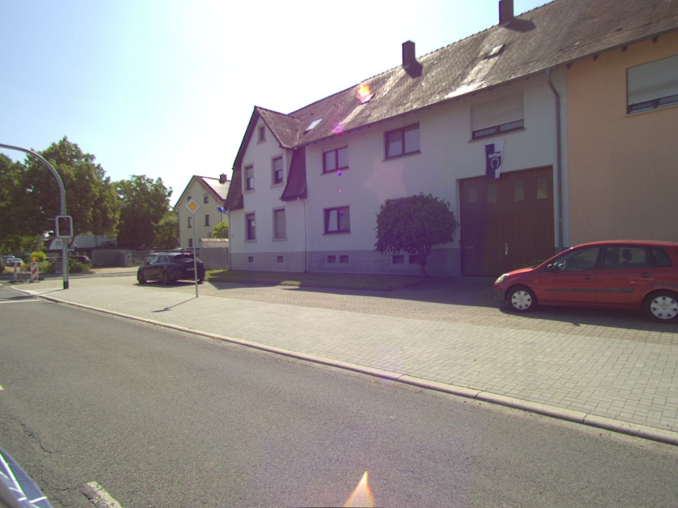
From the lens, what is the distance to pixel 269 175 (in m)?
25.3

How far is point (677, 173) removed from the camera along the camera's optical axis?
457 inches

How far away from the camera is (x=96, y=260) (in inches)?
2323

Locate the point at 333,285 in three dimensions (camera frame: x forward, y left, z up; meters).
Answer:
(17.20, 0.23, -1.22)

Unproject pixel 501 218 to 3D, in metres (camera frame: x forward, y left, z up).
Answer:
(15.11, -5.81, 1.22)

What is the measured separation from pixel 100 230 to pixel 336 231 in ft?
96.0

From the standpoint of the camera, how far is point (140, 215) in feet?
200

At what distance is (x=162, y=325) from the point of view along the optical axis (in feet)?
31.4

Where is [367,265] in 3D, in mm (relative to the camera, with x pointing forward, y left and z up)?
(19510, -1302, -525)

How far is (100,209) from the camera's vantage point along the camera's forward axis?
4049 cm

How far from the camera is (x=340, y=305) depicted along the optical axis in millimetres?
11650

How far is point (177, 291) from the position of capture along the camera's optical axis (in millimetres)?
18175

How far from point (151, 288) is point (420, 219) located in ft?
43.8

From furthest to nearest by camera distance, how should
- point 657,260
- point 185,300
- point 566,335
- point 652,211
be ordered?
point 185,300
point 652,211
point 657,260
point 566,335

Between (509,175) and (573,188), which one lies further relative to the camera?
(509,175)

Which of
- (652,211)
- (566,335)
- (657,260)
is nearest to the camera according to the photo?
(566,335)

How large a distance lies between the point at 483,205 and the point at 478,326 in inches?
329

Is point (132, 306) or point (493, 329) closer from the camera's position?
point (493, 329)

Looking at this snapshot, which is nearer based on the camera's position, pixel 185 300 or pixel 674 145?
pixel 674 145

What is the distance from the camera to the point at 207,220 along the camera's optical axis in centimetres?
5365

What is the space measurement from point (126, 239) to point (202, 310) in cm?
5988

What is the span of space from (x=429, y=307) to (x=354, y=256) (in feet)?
31.2

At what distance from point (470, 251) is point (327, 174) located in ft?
30.3
